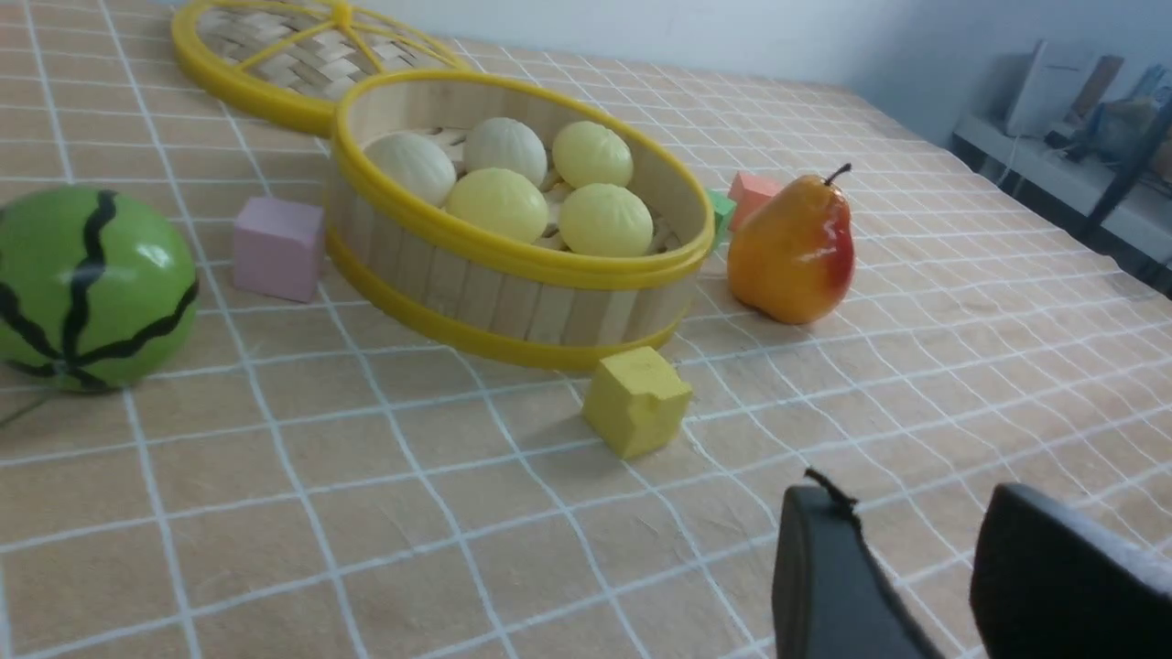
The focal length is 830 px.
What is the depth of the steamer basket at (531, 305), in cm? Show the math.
Physical size ≈ 19.7 cm
Edge pixels: (335, 163), (694, 283)
Size in the image = √((694 - 335)² + (283 - 163)²) = 379 px
Depth = focal length × physical size / size in the image = 830 × 19.7 / 379 = 43.1 cm
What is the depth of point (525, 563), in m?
0.323
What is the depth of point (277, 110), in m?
0.541
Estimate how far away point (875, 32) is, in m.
1.163
